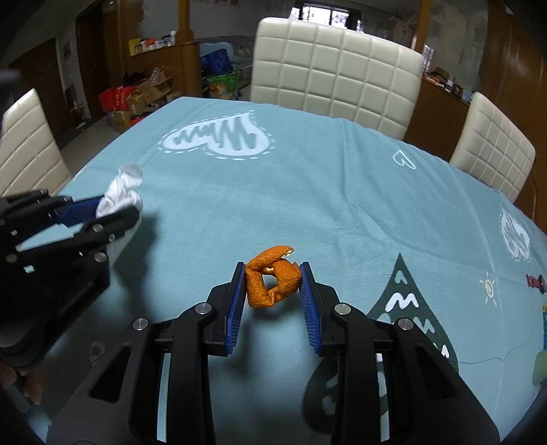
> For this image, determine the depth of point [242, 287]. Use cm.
10.0
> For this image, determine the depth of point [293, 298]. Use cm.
14.5
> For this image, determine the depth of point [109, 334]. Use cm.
10.7
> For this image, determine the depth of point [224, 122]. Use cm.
31.1
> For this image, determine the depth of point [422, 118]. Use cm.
125.1
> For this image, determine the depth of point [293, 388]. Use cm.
10.3
